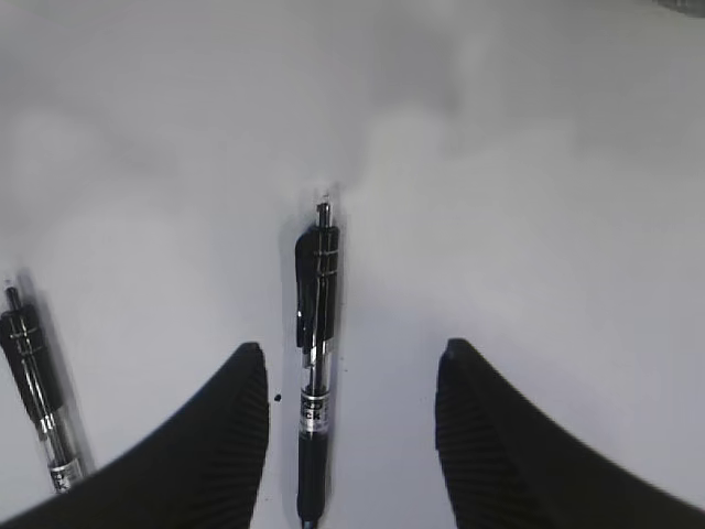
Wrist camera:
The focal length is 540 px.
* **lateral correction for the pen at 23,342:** Left
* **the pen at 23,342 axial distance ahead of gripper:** 75 mm
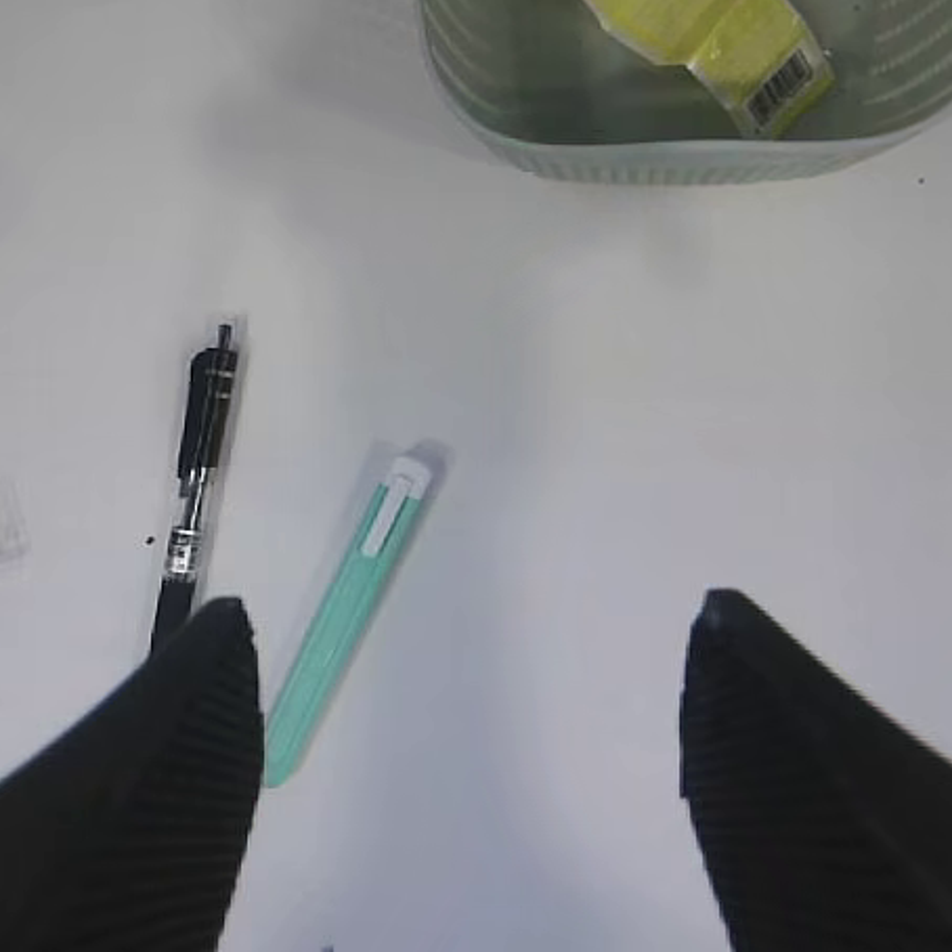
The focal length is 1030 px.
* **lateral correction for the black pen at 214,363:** Left
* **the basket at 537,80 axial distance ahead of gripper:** 275 mm
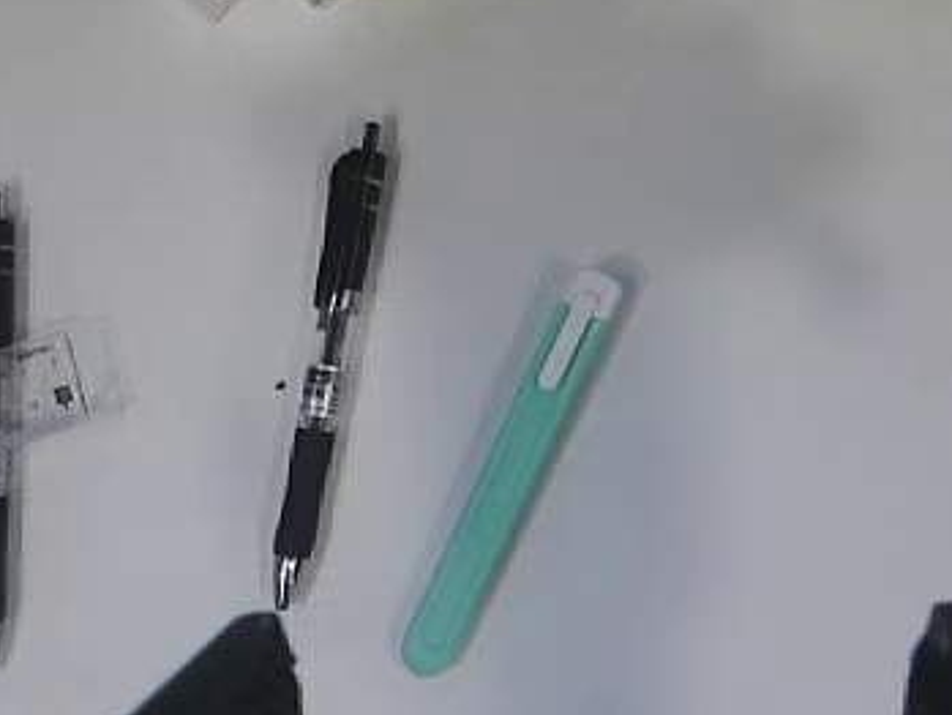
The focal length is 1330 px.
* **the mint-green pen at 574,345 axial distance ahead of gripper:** 251 mm
